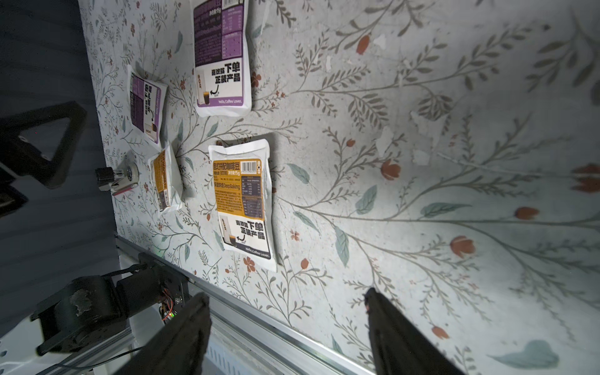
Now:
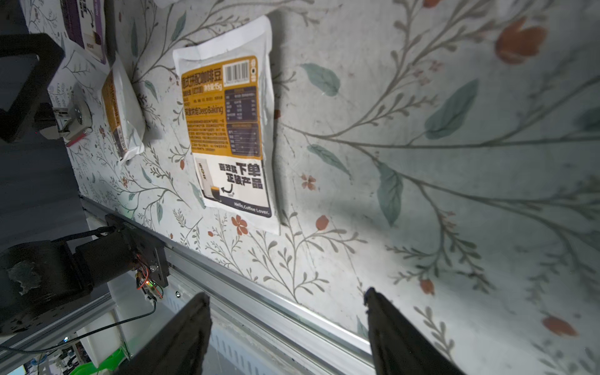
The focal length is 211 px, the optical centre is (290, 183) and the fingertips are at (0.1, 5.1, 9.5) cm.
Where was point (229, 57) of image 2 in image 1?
[244, 157]
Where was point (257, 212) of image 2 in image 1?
[261, 255]
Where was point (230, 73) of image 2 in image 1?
[244, 167]
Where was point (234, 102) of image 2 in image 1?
[247, 184]
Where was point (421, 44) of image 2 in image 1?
[348, 163]
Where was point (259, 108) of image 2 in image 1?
[262, 189]
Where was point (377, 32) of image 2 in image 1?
[326, 153]
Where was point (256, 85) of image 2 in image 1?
[260, 175]
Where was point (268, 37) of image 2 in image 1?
[267, 150]
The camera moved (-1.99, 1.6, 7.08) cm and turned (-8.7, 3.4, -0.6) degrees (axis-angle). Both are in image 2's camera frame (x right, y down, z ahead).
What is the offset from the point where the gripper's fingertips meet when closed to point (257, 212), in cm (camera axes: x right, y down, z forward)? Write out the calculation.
Same point in image 1: (261, 255)
Lens distortion: small
With the camera's turn undone = (261, 255) rotated by (8.7, -3.4, 0.6) degrees = (249, 221)
Parallax in y = 221 - 212 = 9 px, too small to triangulate
Depth ≈ 15.3 cm
Right of the camera ≈ -2.4 cm
Down from the camera ≈ 1.9 cm
Offset = (right, down, depth) - fingertips = (-2.4, 1.9, 15.3) - (0.1, 5.1, 9.5) = (-2.5, -3.2, 5.8) cm
Between the fingers? no
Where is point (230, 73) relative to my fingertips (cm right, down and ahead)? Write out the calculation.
Same point in image 1: (244, 167)
Lens distortion: small, but non-square pixels can throw off triangulation
Depth ≈ 13.3 cm
Right of the camera ≈ -3.8 cm
Down from the camera ≈ -6.5 cm
Offset = (right, down, depth) - fingertips = (-3.8, -6.5, 13.3) - (0.1, 5.1, 9.5) = (-3.9, -11.6, 3.8) cm
Between the fingers? no
